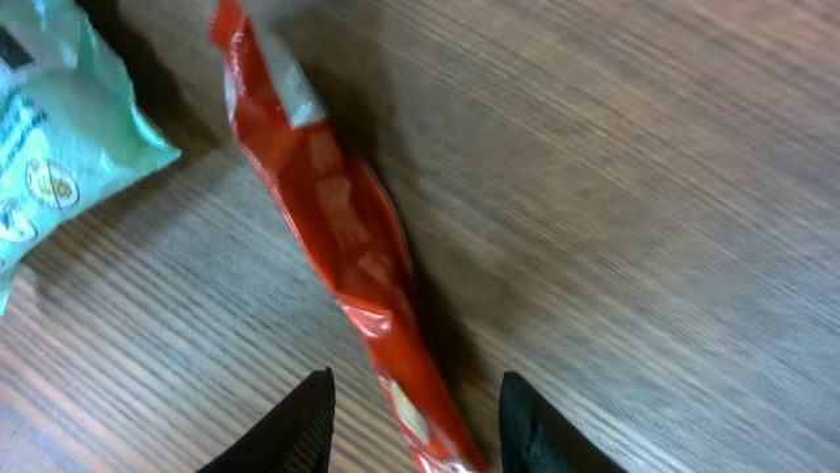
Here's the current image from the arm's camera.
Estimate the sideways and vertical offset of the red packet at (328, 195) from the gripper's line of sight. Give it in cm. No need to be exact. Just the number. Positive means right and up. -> (-2, +4)
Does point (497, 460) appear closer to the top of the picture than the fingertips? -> no
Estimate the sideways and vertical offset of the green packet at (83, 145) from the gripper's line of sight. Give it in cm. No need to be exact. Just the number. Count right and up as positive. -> (-8, +5)
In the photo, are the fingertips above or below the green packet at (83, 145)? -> below
